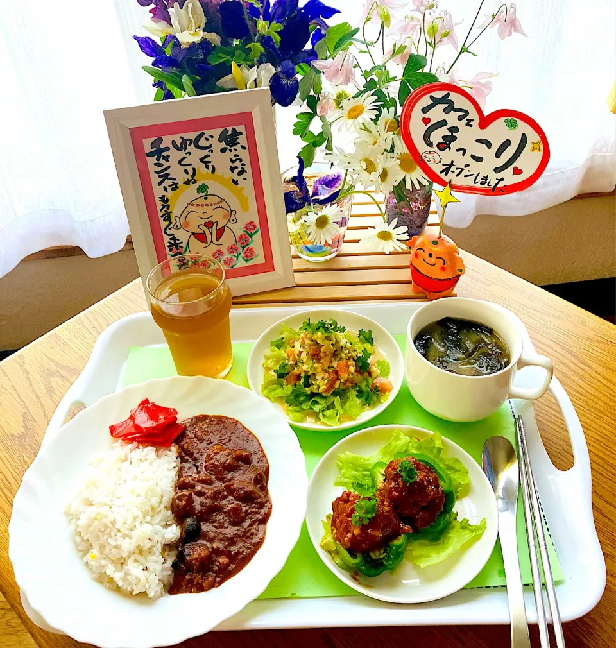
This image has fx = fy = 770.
**Question:** What's the 3D distance the small white bowl of salad located at (326, 368) to the white serving tray located at (371, 610)? Reply in plain English.
**Answer:** Roughly 21.7 cm.

**Question:** What's the 3D distance the green placemat located at (316, 445) to the small white plate located at (409, 573)? Reply in plain English.
**Answer:** Roughly 13.7 cm.

**Question:** What's the 3D distance the white mug located at (470, 387) to the spot at pixel (407, 480)? Reply in plain English.
**Answer:** Roughly 9.9 cm.

**Question:** What's the 3D distance the wooden slat stand located at (348, 268) to the spot at pixel (339, 117)? Reply in plain English.
**Answer:** Roughly 18.1 cm.

**Question:** What's the 3D distance the spot at pixel (407, 545) to the spot at pixel (259, 486)? Reply in plain English.
**Answer:** Roughly 12.4 cm.

